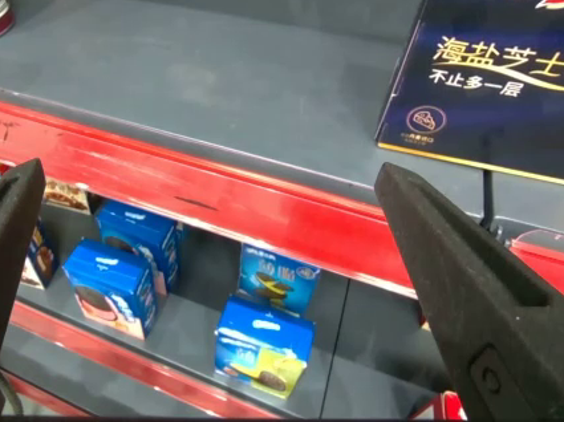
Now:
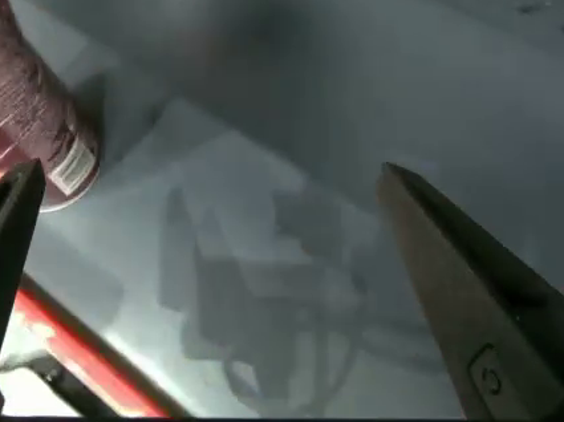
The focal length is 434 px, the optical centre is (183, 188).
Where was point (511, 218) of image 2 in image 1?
[307, 2]
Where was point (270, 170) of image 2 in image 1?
[139, 9]
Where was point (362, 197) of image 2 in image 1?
[207, 9]
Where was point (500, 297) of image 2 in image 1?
on the gripper
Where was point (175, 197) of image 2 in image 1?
[70, 30]
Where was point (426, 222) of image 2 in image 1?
on the gripper
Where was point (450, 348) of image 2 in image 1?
on the gripper
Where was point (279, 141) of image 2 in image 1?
out of view
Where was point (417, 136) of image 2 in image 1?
out of view
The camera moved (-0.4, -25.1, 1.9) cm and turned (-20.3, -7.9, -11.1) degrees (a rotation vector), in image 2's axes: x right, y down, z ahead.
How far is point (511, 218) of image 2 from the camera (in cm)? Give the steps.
In image 1: (307, 2)
Lens distortion: small
Without the rotation = (307, 2) rotated by (20.3, 7.9, 11.1) degrees = (482, -198)
Shift in y = -198 − 218 = -416 px
Pixels from centre = -198 − 188 = -386 px
Depth = (focal length × move down − pixels from centre × move ahead) ÷ shift = (434 × (-25.1) − (-386) × 1.9) ÷ (-416) = (-10893.4 − (-733.4)) ÷ (-416) = -10160 ÷ (-416) = 24.4 cm
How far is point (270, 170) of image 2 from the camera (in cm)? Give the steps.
In image 1: (139, 9)
Lens distortion: small
Without the rotation = (139, 9) rotated by (20.3, 7.9, 11.1) degrees = (258, -213)
Shift in y = -213 − 170 = -383 px
Pixels from centre = -213 − 188 = -401 px
Depth = (focal length × move down − pixels from centre × move ahead) ÷ shift = (434 × (-25.1) − (-401) × 1.9) ÷ (-383) = (-10893.4 − (-761.9)) ÷ (-383) = -10131.5 ÷ (-383) = 26.5 cm
